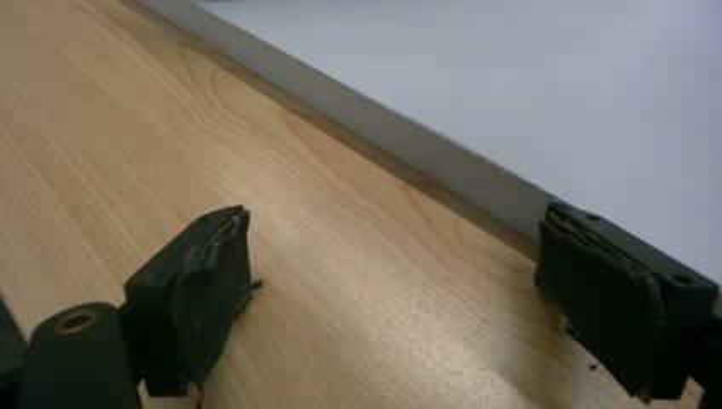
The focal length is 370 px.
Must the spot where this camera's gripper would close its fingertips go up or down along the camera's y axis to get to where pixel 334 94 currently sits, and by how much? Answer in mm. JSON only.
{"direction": "up", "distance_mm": 44}

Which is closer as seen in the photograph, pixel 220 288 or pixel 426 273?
pixel 220 288

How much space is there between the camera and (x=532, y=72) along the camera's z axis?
0.125m

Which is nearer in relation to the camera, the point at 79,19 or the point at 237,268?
the point at 237,268

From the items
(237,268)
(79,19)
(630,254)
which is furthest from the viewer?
(79,19)

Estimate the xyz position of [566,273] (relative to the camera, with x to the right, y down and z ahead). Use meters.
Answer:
(0.042, 0.014, 0.076)

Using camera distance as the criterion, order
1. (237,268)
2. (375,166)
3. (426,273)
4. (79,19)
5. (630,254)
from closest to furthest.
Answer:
(630,254), (237,268), (426,273), (375,166), (79,19)

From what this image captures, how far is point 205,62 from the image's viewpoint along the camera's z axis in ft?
0.534

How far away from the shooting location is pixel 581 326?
7.3cm

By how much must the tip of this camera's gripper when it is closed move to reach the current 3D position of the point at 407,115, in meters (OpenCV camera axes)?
(0.006, -0.034, 0.001)

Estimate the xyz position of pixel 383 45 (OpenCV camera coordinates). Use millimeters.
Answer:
(9, -57, 134)

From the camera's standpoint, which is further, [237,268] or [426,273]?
[426,273]

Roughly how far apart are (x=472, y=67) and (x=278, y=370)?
0.365ft

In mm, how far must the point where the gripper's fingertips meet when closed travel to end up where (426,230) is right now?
11

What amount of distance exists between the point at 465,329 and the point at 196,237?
69 millimetres

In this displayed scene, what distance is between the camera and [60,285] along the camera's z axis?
0.104 m

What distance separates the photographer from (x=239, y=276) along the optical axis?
0.083 metres

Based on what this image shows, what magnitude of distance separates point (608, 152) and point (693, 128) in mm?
30

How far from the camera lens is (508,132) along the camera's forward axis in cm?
10.9

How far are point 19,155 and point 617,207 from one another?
19.4cm

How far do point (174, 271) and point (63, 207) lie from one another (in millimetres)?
88

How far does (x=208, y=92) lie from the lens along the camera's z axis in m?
0.151

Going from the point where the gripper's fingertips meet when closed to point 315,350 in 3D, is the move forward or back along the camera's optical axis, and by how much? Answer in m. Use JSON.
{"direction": "back", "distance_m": 0.019}

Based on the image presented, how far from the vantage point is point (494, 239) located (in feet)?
0.362

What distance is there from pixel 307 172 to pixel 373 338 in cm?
5.9

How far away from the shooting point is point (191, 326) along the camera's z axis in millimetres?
64

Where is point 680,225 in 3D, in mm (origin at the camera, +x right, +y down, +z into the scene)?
(79, 5, 91)
